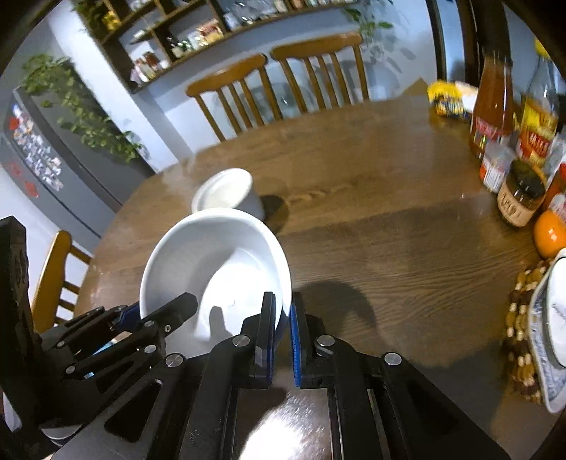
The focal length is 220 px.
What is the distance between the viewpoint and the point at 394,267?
197 millimetres

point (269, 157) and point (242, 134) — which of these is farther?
point (242, 134)

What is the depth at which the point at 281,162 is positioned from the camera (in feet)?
1.150

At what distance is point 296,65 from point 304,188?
93.7cm

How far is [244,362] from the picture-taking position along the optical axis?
0.073 m

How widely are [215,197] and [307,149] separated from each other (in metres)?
0.178

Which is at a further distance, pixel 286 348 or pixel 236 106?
pixel 236 106

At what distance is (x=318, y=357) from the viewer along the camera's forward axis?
0.248ft

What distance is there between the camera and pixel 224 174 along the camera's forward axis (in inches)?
10.96

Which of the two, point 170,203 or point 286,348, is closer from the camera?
point 286,348

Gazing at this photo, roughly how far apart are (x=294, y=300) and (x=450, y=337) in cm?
15.8

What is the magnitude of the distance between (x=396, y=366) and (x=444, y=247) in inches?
7.28

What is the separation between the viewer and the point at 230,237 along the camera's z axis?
170 mm

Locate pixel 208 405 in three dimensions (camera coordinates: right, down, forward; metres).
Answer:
(-0.021, 0.047, 0.047)

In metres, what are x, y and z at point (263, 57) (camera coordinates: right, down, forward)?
(-0.077, -0.816, 0.708)

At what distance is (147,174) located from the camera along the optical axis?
4.111ft

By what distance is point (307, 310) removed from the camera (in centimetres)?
20.6
